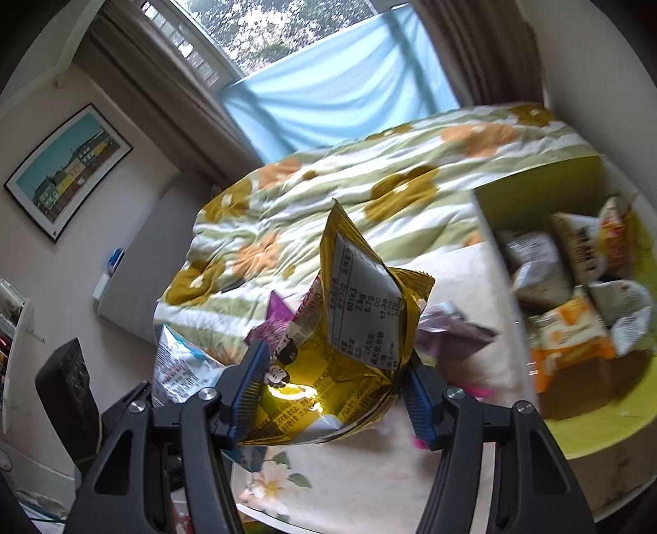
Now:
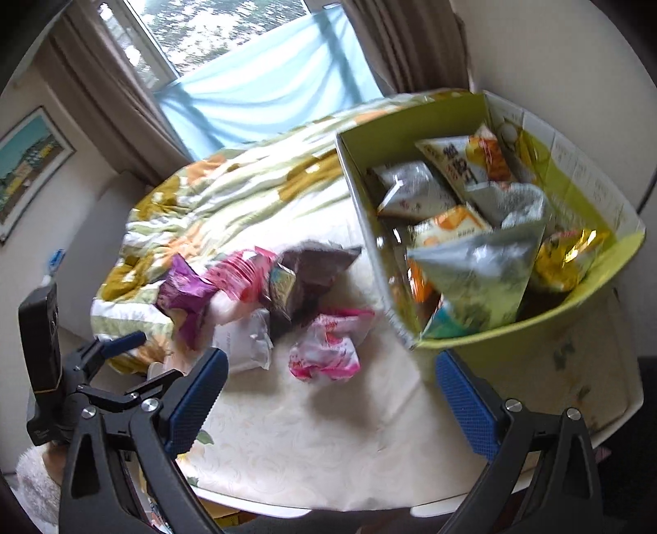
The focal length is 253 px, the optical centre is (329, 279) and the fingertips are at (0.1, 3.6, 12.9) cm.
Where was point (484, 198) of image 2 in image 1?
[603, 294]
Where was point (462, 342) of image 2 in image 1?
[581, 454]
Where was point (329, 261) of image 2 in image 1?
[466, 344]
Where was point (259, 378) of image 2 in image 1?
[371, 438]
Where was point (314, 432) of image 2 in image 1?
[420, 488]
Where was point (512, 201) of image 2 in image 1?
[626, 304]
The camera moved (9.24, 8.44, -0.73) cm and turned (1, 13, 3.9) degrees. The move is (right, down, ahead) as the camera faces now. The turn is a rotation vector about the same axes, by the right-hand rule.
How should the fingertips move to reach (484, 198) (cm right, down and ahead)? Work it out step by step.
Same point in image 1: (603, 294)
Lens distortion: too large to triangulate
Depth ≈ 23.9 cm
Right of the camera ≈ 17.8 cm
Down from the camera ≈ -9.4 cm
From the fingertips = (right, down, depth) − fingertips = (17.8, -9.4, 23.9) − (0.1, 3.6, 12.9) = (17.7, -13.0, 11.0) cm
Between the fingers? no
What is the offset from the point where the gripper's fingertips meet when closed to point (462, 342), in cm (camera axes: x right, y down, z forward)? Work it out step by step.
Same point in image 1: (581, 454)
Lens distortion: too large to triangulate
Depth ≈ 12.0 cm
Right of the camera ≈ 7.2 cm
Down from the camera ≈ 3.4 cm
From the fingertips = (right, down, depth) − fingertips = (7.2, 3.4, 12.0) − (0.1, 3.6, 12.9) = (7.1, -0.2, -0.9) cm
Between the fingers? no
